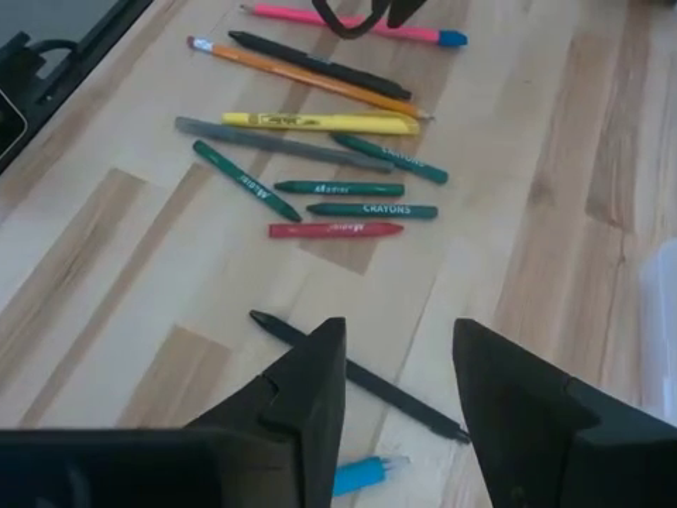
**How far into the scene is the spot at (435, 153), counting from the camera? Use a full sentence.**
Measured from the camera, the spot at (435, 153) is 0.333 metres away.

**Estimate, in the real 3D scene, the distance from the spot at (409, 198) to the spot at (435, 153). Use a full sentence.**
The spot at (435, 153) lies at a distance from the spot at (409, 198) of about 0.044 metres.

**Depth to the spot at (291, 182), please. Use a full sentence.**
Relative to the camera, the spot at (291, 182) sits at a depth of 0.306 metres.

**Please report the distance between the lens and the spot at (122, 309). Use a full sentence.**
The scene depth at the spot at (122, 309) is 0.267 metres.

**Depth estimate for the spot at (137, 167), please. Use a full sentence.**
The image puts the spot at (137, 167) at a depth of 0.303 metres.

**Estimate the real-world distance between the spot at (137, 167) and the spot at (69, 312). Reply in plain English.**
Straight-line distance, the spot at (137, 167) to the spot at (69, 312): 0.100 metres.

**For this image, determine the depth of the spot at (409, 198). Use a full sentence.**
Along the camera's viewing axis, the spot at (409, 198) is 0.316 metres out.

